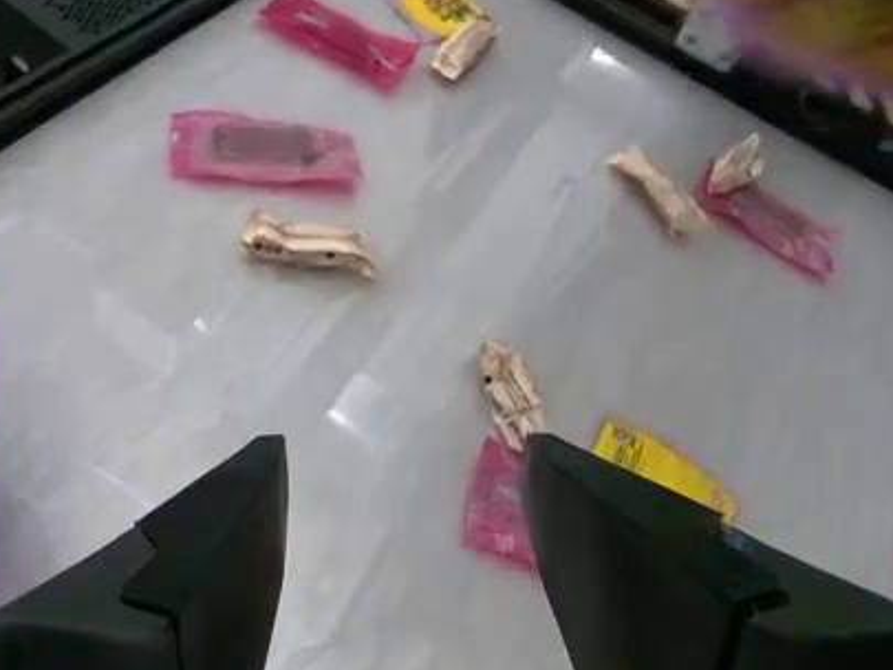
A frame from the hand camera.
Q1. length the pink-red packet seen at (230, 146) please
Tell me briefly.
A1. Approximately 4.4 in.

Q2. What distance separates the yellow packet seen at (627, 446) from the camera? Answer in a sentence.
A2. It's 14.5 in away.

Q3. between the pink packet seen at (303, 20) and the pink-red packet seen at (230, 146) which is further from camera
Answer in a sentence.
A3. The pink packet sits farther back.

